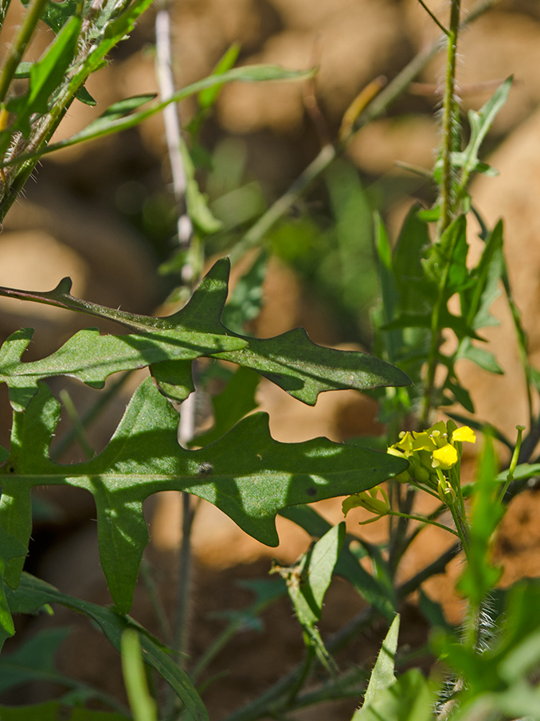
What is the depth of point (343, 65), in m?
2.19
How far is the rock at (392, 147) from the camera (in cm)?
225.3
